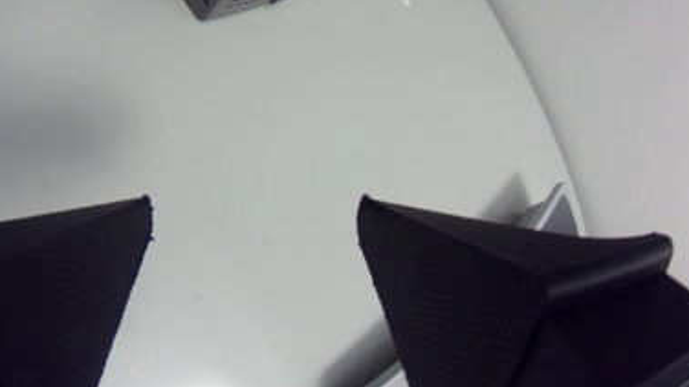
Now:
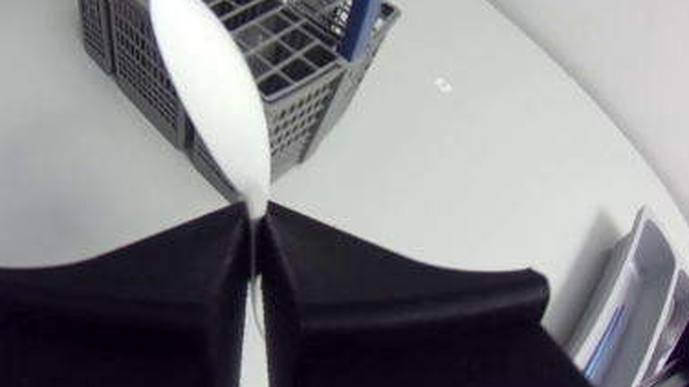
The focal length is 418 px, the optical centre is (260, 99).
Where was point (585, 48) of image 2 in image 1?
[536, 34]
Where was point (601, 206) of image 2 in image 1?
[518, 169]
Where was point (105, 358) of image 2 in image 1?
on the gripper
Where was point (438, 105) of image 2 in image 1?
[397, 15]
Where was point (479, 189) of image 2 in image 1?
[418, 100]
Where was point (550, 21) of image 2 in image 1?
out of view
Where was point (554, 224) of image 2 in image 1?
[476, 164]
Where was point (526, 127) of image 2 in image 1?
[468, 71]
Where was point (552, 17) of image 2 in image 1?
out of view
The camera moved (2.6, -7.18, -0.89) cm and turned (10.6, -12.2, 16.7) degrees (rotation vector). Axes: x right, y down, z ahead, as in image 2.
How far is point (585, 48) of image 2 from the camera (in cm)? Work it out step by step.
Match in image 1: (536, 34)
Lens distortion: too large to triangulate
Depth by eye ≈ 49.0 cm
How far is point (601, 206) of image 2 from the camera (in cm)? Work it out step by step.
Match in image 1: (518, 169)
Lens distortion: too large to triangulate
Depth by eye ≈ 35.6 cm
